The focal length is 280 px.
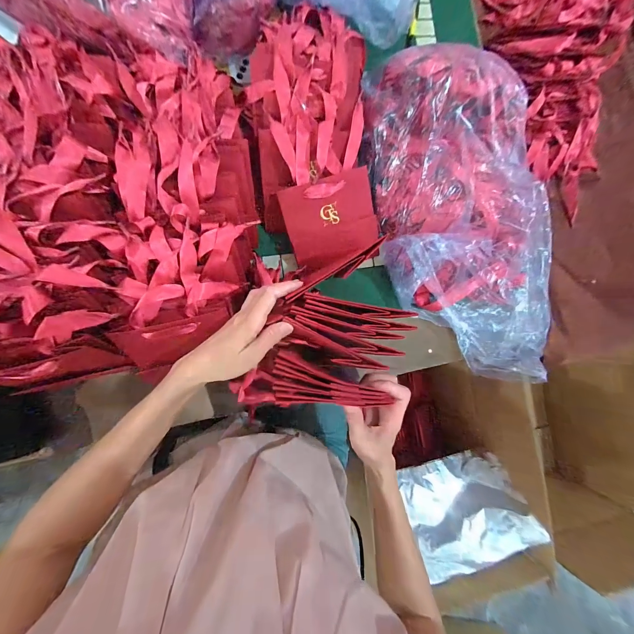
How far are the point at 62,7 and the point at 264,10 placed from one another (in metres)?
0.249

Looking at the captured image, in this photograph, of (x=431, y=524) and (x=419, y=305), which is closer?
(x=419, y=305)

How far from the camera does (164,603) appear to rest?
18.3cm

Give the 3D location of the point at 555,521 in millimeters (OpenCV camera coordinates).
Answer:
(915, 785, 1056)

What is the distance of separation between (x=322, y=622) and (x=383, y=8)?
2.389 feet

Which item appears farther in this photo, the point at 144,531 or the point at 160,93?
the point at 160,93

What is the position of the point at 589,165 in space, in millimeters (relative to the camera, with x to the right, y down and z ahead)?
(511, -284, 517)

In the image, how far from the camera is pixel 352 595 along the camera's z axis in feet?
0.738

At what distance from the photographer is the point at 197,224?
1.058 feet

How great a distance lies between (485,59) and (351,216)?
9.89 inches

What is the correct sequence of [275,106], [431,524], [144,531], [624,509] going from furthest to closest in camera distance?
[624,509]
[431,524]
[275,106]
[144,531]

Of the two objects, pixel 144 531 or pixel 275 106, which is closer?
pixel 144 531

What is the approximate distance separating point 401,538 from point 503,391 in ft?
1.948

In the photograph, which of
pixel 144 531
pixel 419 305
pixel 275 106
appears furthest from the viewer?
pixel 419 305

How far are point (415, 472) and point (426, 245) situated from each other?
0.592 meters

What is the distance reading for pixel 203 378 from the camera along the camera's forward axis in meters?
0.289

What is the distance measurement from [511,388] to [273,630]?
0.802m

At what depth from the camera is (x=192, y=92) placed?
1.102 feet

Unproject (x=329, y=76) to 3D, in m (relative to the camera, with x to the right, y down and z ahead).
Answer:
(0.018, -0.333, 0.381)

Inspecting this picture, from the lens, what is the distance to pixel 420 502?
670 millimetres

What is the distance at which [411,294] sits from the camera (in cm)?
43.2

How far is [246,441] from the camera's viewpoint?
36.0 cm

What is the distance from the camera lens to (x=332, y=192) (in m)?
0.408
